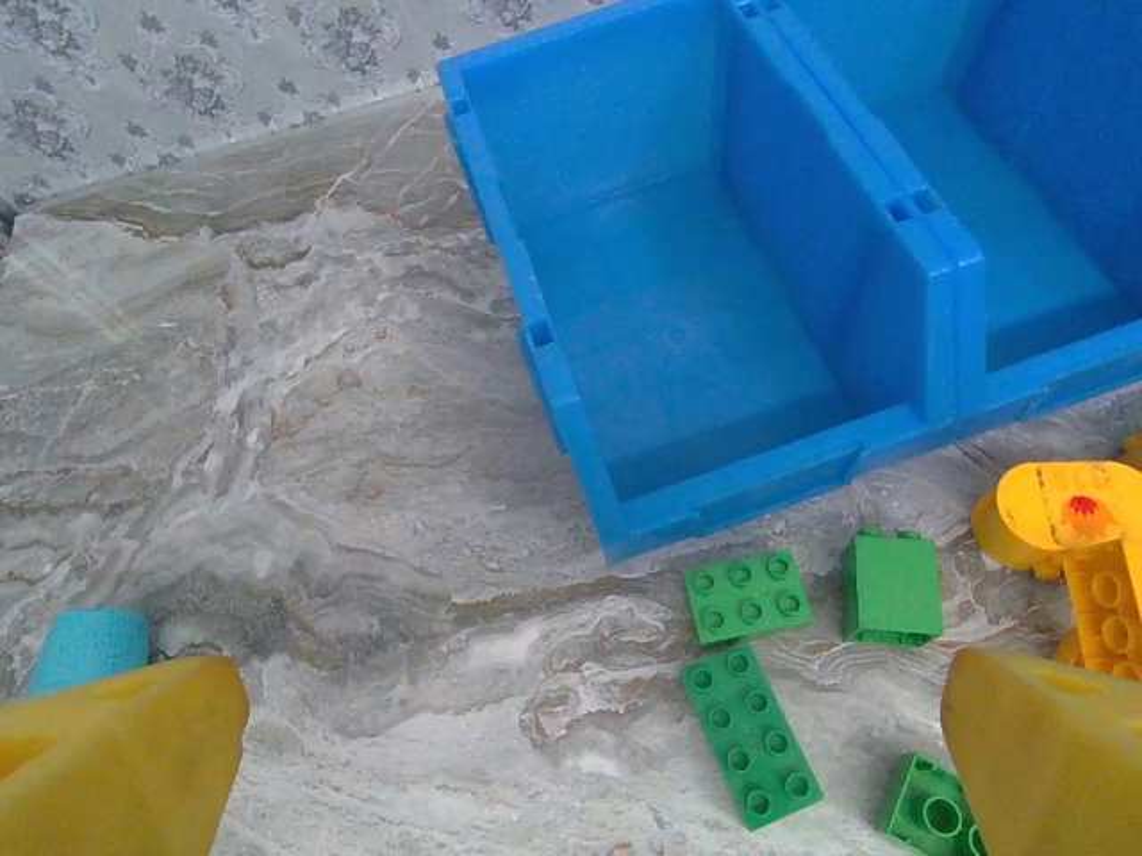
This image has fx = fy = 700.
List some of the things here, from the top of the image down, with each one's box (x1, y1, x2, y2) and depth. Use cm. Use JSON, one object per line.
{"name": "blue plastic bin", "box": [441, 0, 1142, 560], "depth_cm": 39.1}
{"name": "yellow toy brick", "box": [972, 462, 1142, 679], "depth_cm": 27.9}
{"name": "green toy brick", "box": [840, 530, 944, 647], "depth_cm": 27.9}
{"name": "green toy brick", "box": [685, 551, 812, 646], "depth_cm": 29.6}
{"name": "green toy brick", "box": [682, 642, 823, 831], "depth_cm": 27.0}
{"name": "green toy brick", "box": [878, 754, 987, 856], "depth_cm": 25.3}

